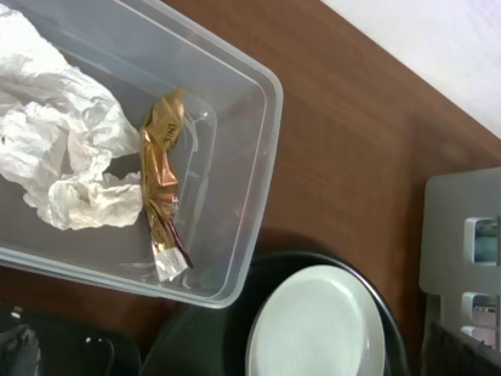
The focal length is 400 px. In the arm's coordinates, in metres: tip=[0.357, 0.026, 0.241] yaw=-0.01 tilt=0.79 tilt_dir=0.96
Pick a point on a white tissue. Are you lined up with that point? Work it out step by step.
White tissue: at (21, 109)
Going straight down, the gripper lands at: (71, 294)
Error right in the image ≈ -0.049 m
Error up in the image ≈ 0.124 m
Image right, in the arm's axes = (cos(yaw), sin(yaw)) = (cos(-0.01), sin(-0.01)) = (1.000, -0.010)
Image up, in the arm's axes = (-sin(yaw), cos(yaw)) = (0.010, 1.000)
Move = error right × image right + error up × image up = -0.049 × (1.000, -0.010) + 0.124 × (0.010, 1.000) = (-0.048, 0.124) m
Goal = tip + move = (0.357, 0.026) + (-0.048, 0.124) = (0.309, 0.150) m
Length of the move = √((-0.048)² + 0.124²) = 0.133 m
Lined up (within 0.02 m)? 0.133 ≥ 0.02, so no
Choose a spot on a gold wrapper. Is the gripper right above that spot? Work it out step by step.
Gold wrapper: at (161, 130)
Going straight down, the gripper lands at: (71, 294)
Error right in the image ≈ 0.055 m
Error up in the image ≈ 0.135 m
Image right, in the arm's axes = (cos(yaw), sin(yaw)) = (cos(-0.01), sin(-0.01)) = (1.000, -0.010)
Image up, in the arm's axes = (-sin(yaw), cos(yaw)) = (0.010, 1.000)
Move = error right × image right + error up × image up = 0.055 × (1.000, -0.010) + 0.135 × (0.010, 1.000) = (0.056, 0.134) m
Goal = tip + move = (0.357, 0.026) + (0.056, 0.134) = (0.413, 0.160) m
Length of the move = √(0.056² + 0.134²) = 0.145 m
Lined up (within 0.02 m)? 0.145 ≥ 0.02, so no
